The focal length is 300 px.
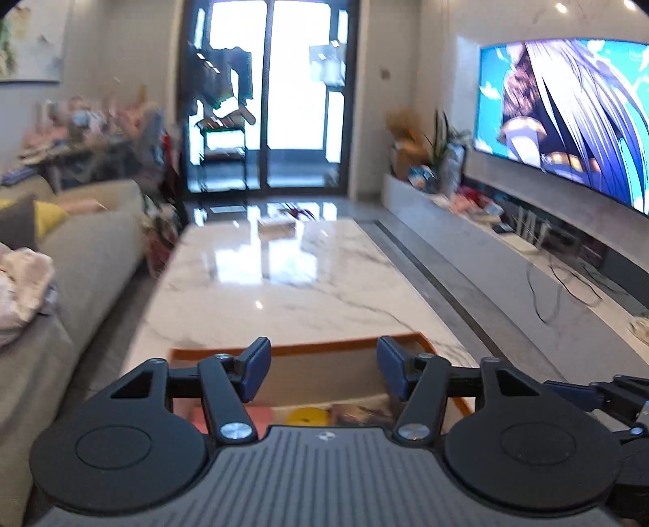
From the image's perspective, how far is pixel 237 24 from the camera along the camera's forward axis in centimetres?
203.9

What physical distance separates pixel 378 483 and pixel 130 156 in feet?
6.994

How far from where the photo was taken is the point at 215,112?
8.017 ft

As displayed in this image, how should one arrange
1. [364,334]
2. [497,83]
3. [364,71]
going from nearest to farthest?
[364,334] < [497,83] < [364,71]

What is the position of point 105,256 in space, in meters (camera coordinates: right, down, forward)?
(-0.851, -0.059, 0.934)

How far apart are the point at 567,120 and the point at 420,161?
54.35 inches

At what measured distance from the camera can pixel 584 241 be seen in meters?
1.001

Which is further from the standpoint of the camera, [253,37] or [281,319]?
[253,37]

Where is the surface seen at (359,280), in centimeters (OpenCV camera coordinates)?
(7.5, 2.1, 70.3)

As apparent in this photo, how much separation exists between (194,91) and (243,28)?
29.87 inches

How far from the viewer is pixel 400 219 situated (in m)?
2.406

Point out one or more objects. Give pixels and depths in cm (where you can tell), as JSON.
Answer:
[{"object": "small box", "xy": [276, 229], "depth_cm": 93.4}, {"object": "TV", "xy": [568, 108]}, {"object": "long white console", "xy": [507, 260], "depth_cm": 124.1}]

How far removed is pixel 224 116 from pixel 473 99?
1944 mm

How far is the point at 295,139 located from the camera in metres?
2.700

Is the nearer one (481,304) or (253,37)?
(481,304)

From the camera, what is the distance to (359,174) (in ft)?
9.122

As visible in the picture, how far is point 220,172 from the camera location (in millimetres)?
2574

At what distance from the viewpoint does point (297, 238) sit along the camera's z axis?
0.898 metres
